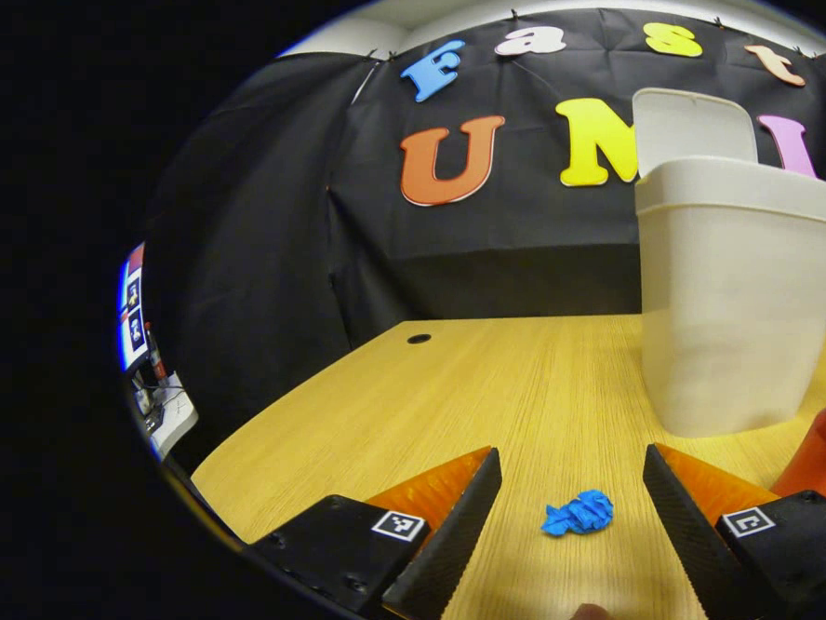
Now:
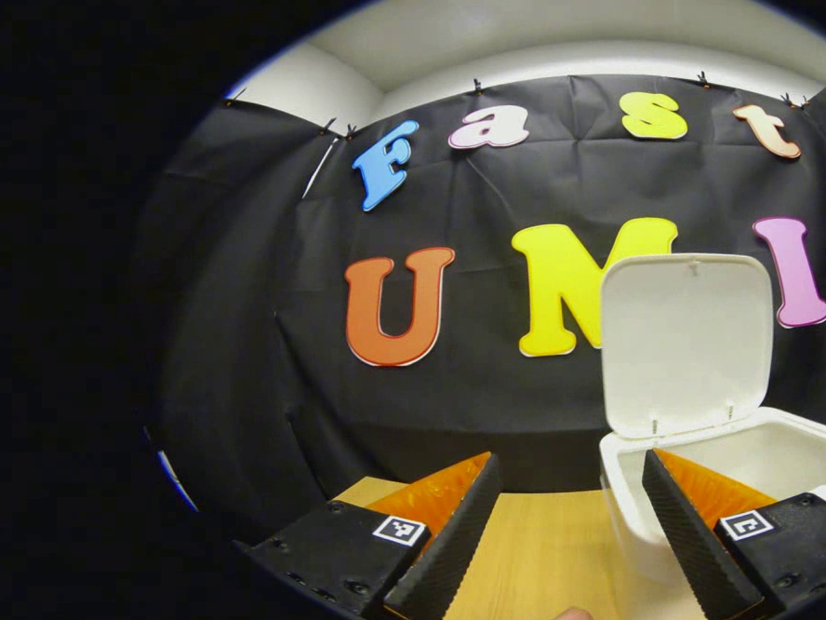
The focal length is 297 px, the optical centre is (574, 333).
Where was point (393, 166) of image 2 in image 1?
[444, 70]
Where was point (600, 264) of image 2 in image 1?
[628, 124]
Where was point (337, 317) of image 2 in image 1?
[392, 176]
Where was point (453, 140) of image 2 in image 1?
[499, 49]
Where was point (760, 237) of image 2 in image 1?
[764, 126]
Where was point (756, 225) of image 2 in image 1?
[760, 118]
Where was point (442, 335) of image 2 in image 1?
[492, 174]
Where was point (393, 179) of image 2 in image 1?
[444, 78]
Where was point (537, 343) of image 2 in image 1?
[575, 176]
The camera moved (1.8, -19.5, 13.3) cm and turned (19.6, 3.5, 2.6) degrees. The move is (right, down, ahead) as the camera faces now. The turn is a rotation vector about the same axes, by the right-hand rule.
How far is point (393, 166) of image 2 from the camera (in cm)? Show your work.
Match in image 1: (444, 70)
Lens distortion: too large to triangulate
Estimated depth ≈ 57.2 cm
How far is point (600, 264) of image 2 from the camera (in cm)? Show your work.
Match in image 1: (628, 124)
Lens distortion: too large to triangulate
Estimated depth ≈ 57.4 cm
